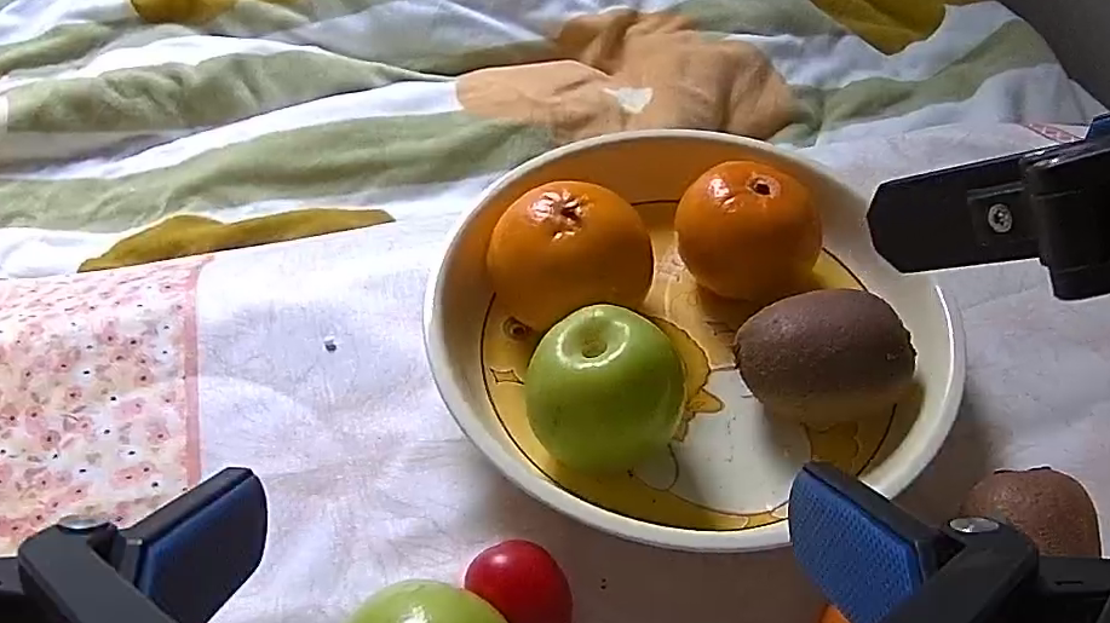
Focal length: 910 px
If the green apple at (604,375) is pushed straight away from the kiwi at (820,359), which way does the green apple at (604,375) slide in the image, left or right? left
Which side of the green apple at (604,375), right or left from the camera's view, is farther from the kiwi at (820,359) for a hand to reach in? left
